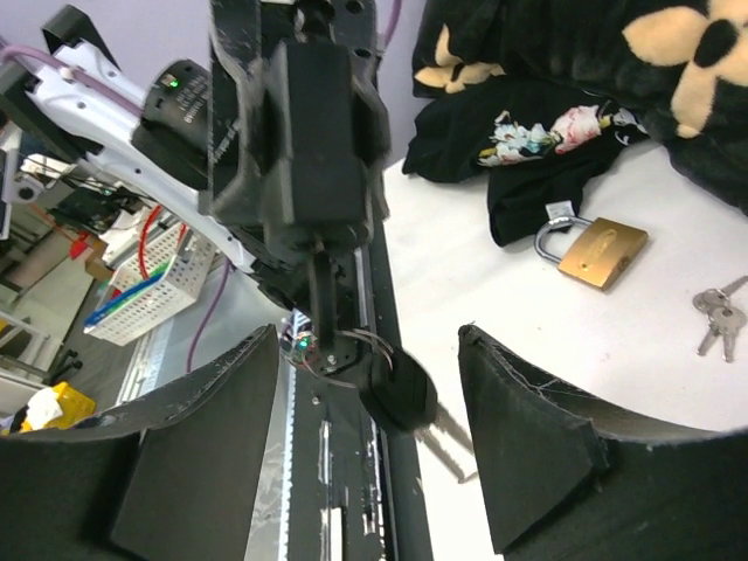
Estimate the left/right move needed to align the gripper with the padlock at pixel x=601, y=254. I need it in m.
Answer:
right 0.211
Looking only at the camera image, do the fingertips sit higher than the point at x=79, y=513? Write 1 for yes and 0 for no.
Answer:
1
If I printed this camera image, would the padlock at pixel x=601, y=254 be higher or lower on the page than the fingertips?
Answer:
higher
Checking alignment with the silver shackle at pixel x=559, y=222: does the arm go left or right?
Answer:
right
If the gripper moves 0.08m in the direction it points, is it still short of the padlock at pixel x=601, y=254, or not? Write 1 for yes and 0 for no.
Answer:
1
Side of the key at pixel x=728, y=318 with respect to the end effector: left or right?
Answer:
right
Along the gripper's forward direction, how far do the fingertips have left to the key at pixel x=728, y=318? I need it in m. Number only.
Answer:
0.109
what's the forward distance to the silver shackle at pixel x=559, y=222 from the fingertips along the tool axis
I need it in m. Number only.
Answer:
0.262
